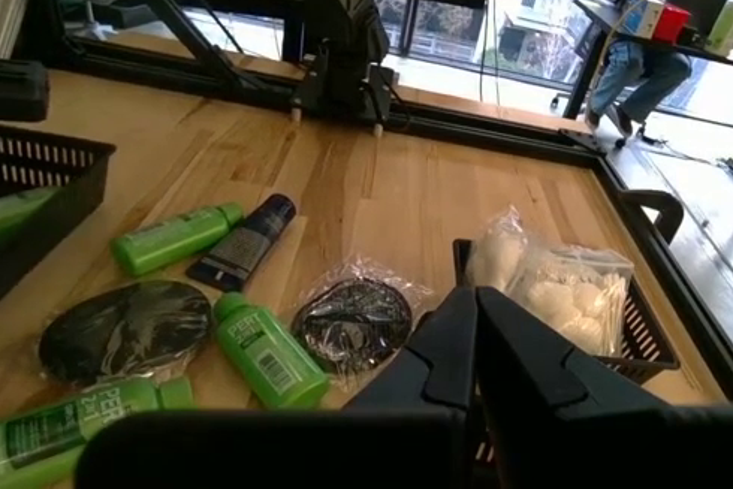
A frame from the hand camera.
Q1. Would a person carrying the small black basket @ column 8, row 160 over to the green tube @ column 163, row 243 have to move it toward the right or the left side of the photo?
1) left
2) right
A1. 2

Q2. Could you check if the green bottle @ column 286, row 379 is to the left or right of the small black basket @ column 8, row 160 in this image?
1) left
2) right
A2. 2

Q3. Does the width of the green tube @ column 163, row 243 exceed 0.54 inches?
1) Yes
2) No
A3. 1

